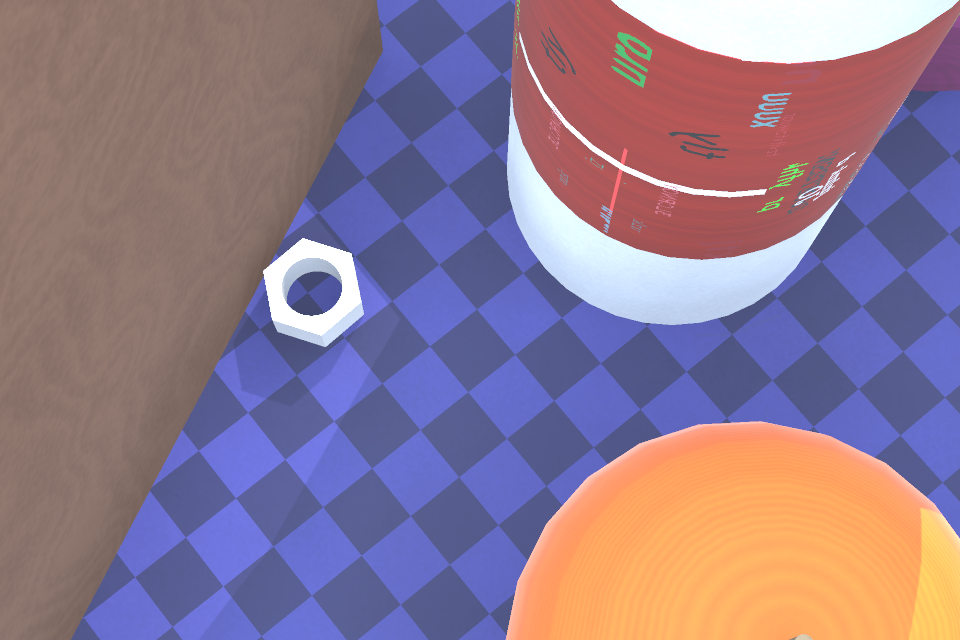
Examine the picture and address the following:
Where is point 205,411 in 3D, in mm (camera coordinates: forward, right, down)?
(295, -49, 16)

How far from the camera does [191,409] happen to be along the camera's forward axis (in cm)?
29.5

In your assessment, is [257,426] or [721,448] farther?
[257,426]

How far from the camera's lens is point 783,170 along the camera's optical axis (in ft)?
0.736

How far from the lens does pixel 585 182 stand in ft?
0.812

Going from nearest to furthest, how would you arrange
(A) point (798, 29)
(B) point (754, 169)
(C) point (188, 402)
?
(A) point (798, 29) < (B) point (754, 169) < (C) point (188, 402)

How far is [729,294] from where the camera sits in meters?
0.285

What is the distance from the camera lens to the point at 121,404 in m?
0.254

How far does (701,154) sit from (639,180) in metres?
0.017

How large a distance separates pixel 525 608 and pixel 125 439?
0.234 feet

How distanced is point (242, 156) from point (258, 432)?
0.059 m

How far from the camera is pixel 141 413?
26.6cm

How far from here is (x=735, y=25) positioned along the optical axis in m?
0.182

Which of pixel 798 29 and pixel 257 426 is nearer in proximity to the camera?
pixel 798 29

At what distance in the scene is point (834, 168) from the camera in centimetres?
23.3

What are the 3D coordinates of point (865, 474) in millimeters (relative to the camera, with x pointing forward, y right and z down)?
(236, 55, 22)

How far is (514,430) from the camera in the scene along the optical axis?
0.967ft

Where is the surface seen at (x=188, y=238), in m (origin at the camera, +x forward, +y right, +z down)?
(0.249, -0.044, -0.012)

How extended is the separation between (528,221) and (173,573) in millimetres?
88

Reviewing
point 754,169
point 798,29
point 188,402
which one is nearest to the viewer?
point 798,29

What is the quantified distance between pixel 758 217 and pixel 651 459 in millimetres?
39

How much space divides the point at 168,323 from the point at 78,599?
0.178 feet

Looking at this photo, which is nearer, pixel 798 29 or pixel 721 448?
pixel 798 29
